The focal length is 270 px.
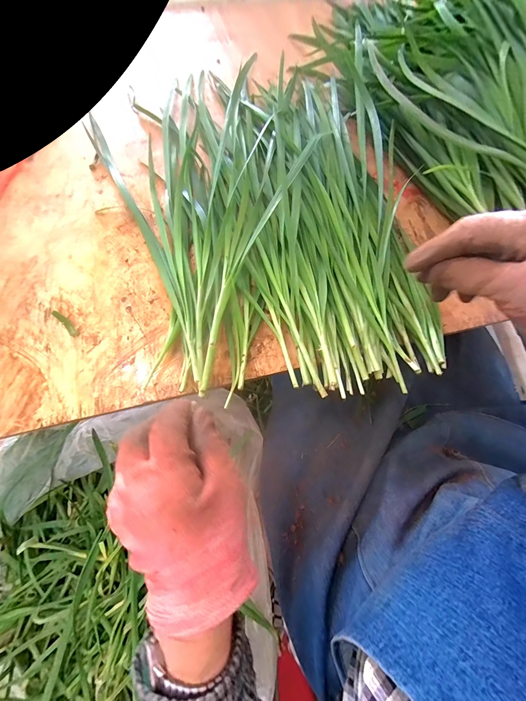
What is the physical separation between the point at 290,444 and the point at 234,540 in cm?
19.9

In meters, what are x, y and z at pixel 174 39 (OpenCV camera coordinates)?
(-0.131, -0.463, 0.408)

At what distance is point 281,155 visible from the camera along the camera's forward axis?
0.959ft

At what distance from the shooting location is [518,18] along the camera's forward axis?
0.291m

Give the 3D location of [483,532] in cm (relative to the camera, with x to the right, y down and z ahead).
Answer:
(14.3, 11.8, 17.8)

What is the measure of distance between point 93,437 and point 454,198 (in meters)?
0.548

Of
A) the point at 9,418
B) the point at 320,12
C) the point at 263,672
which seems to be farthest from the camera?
the point at 320,12

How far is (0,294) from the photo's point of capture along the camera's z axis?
0.915 ft

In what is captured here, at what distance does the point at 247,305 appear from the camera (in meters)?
0.279

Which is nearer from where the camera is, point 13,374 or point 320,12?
point 13,374

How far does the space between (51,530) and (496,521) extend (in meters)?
0.581

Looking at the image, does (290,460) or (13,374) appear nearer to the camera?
(13,374)

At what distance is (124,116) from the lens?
361 mm

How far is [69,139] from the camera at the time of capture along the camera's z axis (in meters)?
0.346

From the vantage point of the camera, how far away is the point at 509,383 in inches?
14.52

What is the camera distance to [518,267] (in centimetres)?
17.7

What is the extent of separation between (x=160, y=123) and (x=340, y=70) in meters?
0.280

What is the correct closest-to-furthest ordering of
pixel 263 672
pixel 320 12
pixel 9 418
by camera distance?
1. pixel 9 418
2. pixel 263 672
3. pixel 320 12

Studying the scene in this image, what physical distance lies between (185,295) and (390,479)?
28.1 centimetres

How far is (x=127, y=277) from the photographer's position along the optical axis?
0.294 m

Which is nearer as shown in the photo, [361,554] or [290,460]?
[361,554]

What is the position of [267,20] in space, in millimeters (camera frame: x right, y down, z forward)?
(7, -545, 453)

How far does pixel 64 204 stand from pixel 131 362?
21.3cm
